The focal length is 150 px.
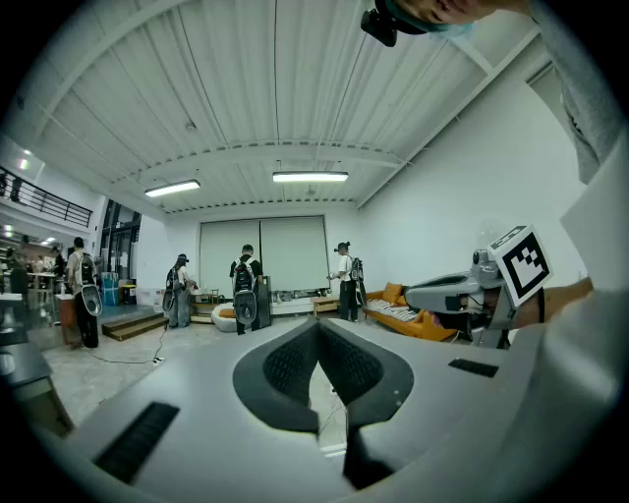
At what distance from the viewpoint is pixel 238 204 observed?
3818 mm

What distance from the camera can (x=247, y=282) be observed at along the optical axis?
2.206 meters

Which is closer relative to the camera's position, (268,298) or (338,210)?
(268,298)

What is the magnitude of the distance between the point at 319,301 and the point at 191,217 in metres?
4.343

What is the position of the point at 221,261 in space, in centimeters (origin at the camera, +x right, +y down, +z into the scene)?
(-264.1, 37.0, 378.3)

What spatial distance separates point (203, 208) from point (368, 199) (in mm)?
4674

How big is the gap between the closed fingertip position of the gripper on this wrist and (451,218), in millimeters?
2471

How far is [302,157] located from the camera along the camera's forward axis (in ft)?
6.680

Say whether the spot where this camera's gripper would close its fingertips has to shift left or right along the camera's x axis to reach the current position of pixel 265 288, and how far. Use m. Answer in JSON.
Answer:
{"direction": "left", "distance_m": 1.094}

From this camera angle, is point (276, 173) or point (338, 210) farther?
point (338, 210)

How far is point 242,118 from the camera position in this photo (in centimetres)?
138.1

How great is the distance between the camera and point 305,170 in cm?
266.7

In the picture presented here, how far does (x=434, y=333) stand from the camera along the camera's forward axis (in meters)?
1.209

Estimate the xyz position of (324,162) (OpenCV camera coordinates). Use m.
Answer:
(0.181, -1.578, 2.476)

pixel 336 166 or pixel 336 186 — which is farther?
pixel 336 186

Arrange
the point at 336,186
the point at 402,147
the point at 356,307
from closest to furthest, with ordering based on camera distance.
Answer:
1. the point at 402,147
2. the point at 356,307
3. the point at 336,186

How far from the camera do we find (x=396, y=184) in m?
2.645

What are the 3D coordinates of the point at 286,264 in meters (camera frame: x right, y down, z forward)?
(-0.776, 0.437, 3.979)

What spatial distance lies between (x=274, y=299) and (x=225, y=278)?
1533 millimetres

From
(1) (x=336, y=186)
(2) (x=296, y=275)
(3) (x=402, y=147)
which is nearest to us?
(3) (x=402, y=147)

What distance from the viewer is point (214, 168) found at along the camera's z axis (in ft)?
7.175

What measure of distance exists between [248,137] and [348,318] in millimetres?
3599

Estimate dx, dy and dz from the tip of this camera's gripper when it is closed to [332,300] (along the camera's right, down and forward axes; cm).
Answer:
(39.3, 110.8, 311.0)

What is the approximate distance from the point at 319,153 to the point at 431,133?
168.6 centimetres

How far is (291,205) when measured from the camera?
4006 millimetres

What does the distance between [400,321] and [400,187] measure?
2430 millimetres

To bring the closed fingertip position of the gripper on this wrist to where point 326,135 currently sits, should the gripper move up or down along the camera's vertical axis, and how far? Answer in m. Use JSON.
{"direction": "up", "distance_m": 1.719}
